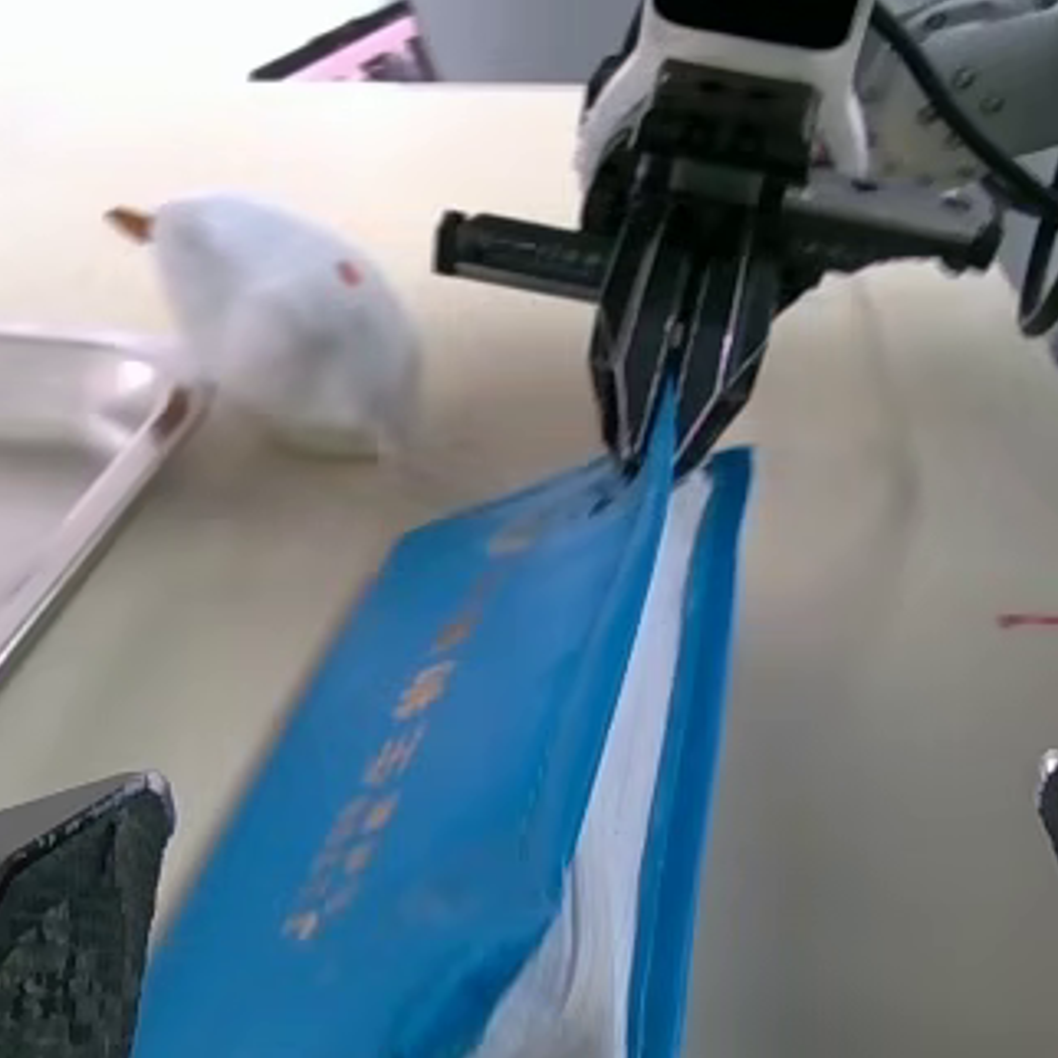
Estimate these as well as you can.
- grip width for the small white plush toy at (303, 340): 50 mm.
